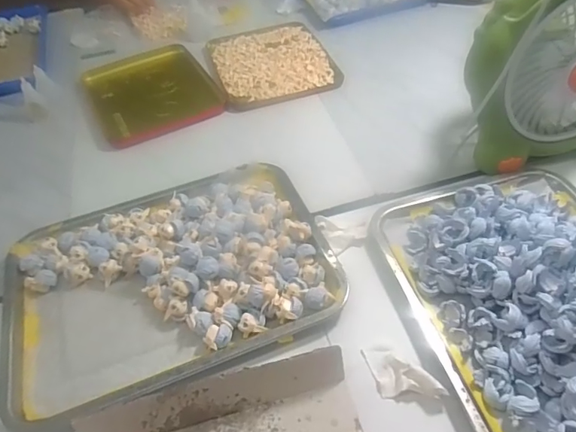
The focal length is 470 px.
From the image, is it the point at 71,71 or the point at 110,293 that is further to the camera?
the point at 71,71

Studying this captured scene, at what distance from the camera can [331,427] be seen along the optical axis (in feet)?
1.371

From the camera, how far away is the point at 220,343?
18.29 inches

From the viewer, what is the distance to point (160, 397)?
401 mm

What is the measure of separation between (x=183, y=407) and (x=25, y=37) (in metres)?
0.914

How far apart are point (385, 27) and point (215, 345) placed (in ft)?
2.335

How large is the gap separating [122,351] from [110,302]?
69 mm

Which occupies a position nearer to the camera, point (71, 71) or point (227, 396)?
point (227, 396)

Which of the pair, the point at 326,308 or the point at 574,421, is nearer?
the point at 574,421

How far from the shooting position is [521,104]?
1.819 feet

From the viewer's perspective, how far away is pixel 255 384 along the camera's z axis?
1.378 feet

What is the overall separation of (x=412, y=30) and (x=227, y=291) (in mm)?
651

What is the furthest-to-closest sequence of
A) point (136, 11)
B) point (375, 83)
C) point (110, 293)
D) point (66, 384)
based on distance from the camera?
point (136, 11) > point (375, 83) > point (110, 293) > point (66, 384)

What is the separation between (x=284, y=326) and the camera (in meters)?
0.474

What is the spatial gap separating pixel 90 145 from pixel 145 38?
0.352m

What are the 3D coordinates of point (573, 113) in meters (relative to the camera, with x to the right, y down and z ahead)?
(0.390, -0.140, 0.622)

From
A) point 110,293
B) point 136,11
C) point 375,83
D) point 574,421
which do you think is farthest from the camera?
point 136,11

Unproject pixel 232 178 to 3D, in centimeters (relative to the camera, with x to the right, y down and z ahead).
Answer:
(-7.4, -5.0, 62.3)

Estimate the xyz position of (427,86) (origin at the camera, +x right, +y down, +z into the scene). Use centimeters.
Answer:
(23.2, -21.5, 76.6)

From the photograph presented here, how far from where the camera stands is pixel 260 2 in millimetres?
1065

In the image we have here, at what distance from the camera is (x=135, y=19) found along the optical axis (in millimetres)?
1026

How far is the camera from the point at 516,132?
0.574 metres

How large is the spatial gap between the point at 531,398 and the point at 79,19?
1.115m
